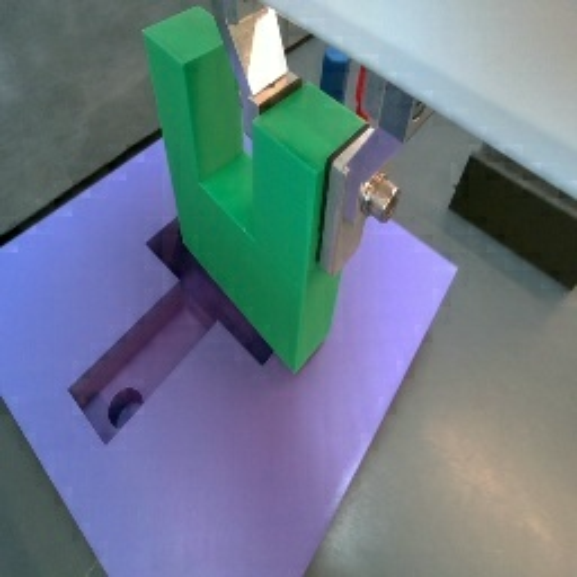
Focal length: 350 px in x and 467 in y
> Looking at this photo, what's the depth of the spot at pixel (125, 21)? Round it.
35 cm
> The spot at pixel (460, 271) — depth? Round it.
31 cm
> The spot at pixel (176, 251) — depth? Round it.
25 cm
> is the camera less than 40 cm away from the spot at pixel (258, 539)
yes
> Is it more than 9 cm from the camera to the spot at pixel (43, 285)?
yes
